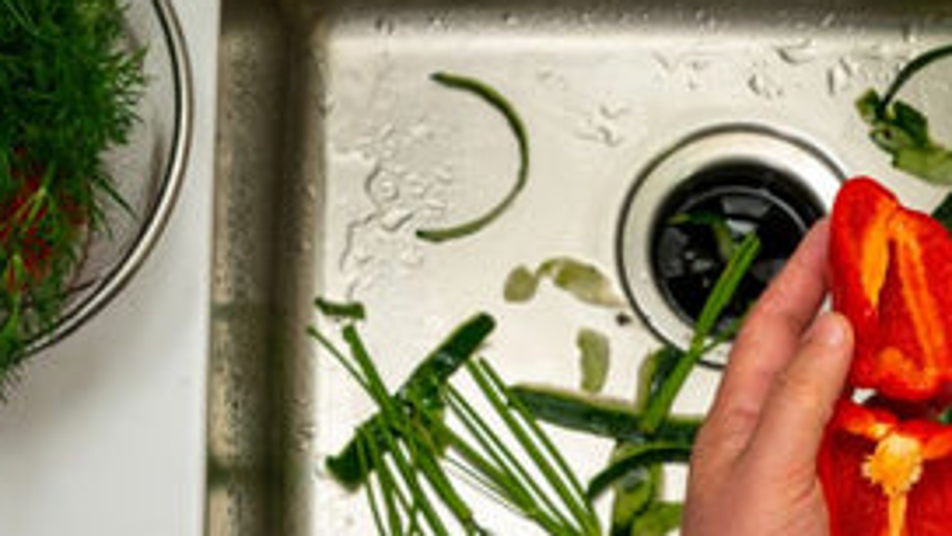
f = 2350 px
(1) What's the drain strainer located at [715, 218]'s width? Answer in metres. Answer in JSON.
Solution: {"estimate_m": 0.107}
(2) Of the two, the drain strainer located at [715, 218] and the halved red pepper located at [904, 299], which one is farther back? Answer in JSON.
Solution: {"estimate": "drain strainer"}
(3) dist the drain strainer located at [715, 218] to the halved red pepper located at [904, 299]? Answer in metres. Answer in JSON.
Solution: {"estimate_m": 0.205}
